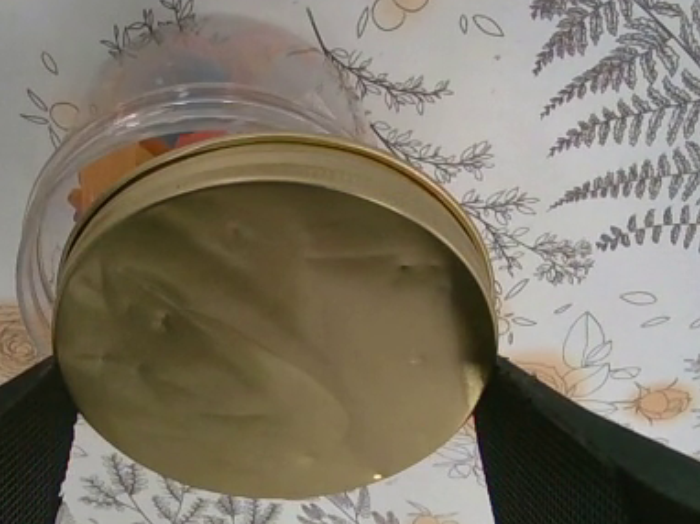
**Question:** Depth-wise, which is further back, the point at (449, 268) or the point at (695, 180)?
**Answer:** My answer is the point at (695, 180).

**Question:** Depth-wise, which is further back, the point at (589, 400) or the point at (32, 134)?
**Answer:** My answer is the point at (589, 400).

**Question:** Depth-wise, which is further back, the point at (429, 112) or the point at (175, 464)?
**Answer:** My answer is the point at (429, 112).

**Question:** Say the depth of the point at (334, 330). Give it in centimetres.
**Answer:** Looks like 12.6 cm.

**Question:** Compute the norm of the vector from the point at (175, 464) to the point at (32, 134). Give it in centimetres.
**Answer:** Estimated: 10.0 cm.

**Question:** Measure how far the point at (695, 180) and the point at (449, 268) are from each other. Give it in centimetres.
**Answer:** Looks like 13.0 cm.

